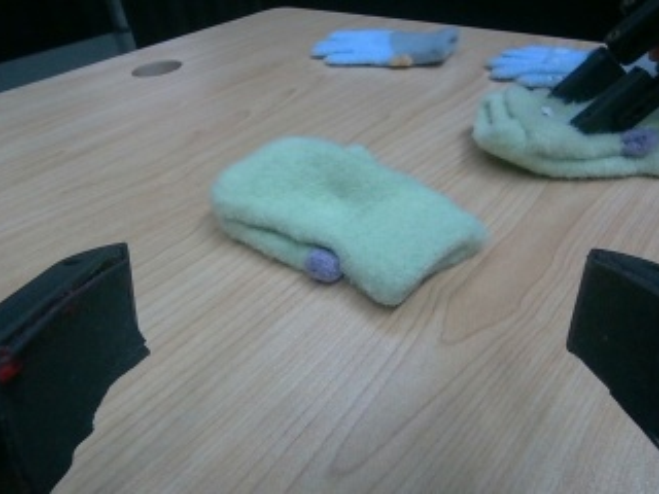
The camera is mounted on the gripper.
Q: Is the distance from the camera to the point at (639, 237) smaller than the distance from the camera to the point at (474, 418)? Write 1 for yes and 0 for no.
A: 0
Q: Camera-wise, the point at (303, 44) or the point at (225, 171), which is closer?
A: the point at (225, 171)
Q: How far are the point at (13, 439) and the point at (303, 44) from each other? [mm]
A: 471 mm
